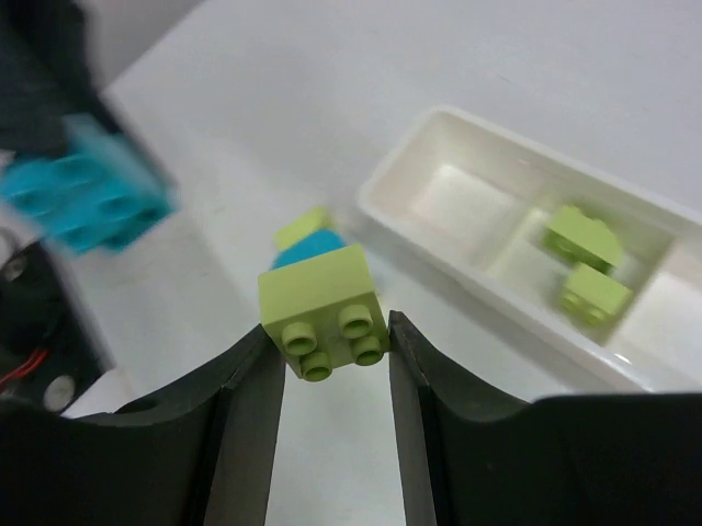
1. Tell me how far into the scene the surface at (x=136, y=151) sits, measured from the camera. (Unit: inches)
Approximately 6.9 inches
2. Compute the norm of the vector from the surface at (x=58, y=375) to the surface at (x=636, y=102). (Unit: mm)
Approximately 539 millimetres
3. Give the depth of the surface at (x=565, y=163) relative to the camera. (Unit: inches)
Approximately 10.3 inches
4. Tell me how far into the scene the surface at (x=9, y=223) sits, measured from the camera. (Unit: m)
Approximately 0.498 metres
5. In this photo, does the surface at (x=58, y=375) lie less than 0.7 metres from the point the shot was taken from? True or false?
True
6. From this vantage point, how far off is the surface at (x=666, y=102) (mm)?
Approximately 320 millimetres
